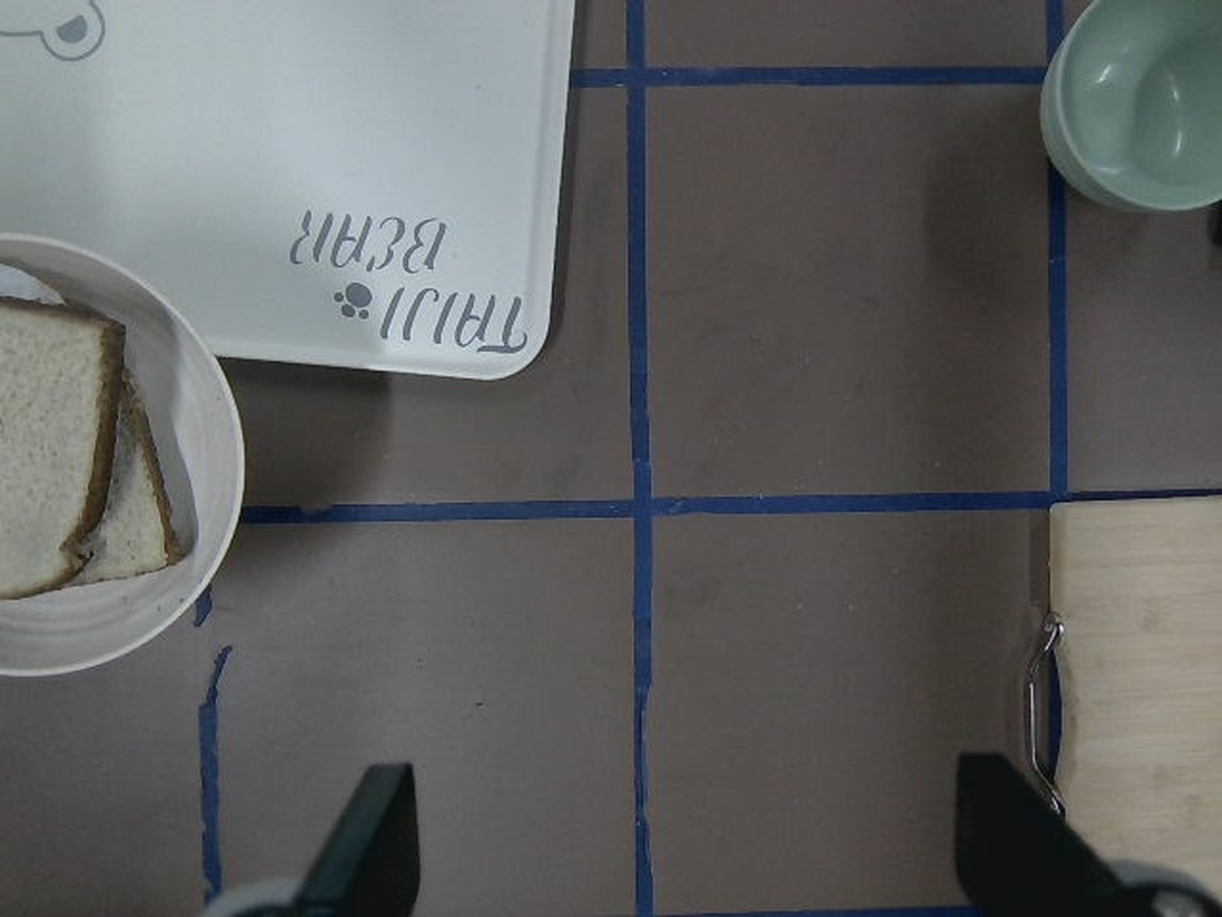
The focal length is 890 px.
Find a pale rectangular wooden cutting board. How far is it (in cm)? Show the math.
Pixel: (1135, 562)
Edge pixels: (1136, 501), (1136, 858)
Apparent span = 858 - 501 = 357 px
True span ≈ 19.9 cm
Distance from the camera = focal length × true span / apparent span = 890 × 19.9 / 357 = 49.6 cm
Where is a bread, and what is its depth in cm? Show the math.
Pixel: (62, 352)
Edge pixels: (62, 306), (62, 583)
Apparent span = 583 - 306 = 277 px
True span ≈ 12.7 cm
Distance from the camera = focal length × true span / apparent span = 890 × 12.7 / 277 = 40.8 cm
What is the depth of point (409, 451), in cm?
49.1
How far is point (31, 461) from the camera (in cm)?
40.0
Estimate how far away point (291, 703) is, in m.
0.49
